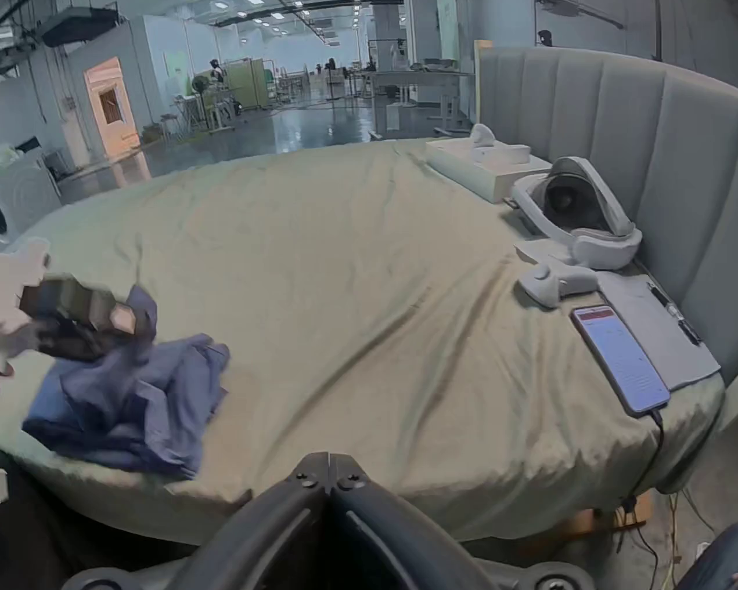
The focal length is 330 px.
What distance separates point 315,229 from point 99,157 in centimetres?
778.6

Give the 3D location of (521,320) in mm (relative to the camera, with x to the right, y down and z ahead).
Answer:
(187, 29, 381)

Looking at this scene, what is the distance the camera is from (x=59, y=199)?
77.61 inches

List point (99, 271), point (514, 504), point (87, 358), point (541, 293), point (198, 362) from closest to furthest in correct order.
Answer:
point (87, 358), point (514, 504), point (198, 362), point (541, 293), point (99, 271)

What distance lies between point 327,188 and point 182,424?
615 mm

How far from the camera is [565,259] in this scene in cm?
47.9

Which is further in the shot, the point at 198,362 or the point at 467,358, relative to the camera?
the point at 467,358

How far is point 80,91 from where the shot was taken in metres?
4.197

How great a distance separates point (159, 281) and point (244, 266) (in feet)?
0.498

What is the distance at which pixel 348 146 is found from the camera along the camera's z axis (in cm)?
108.2

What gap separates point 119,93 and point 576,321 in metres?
7.959

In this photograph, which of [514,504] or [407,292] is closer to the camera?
[514,504]

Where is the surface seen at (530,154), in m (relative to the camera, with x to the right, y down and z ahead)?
(0.444, -0.381, 0.789)

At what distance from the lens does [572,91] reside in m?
0.547

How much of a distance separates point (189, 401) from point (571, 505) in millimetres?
398

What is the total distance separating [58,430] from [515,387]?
47.8 centimetres

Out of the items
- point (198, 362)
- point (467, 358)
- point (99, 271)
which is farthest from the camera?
point (99, 271)

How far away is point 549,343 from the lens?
35.0 centimetres

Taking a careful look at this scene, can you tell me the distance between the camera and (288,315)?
1.300 feet

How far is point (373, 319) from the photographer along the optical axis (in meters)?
0.387

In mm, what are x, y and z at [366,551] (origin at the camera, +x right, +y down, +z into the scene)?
(1, 62, 65)

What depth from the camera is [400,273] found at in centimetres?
46.1

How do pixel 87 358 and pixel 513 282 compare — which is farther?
pixel 513 282
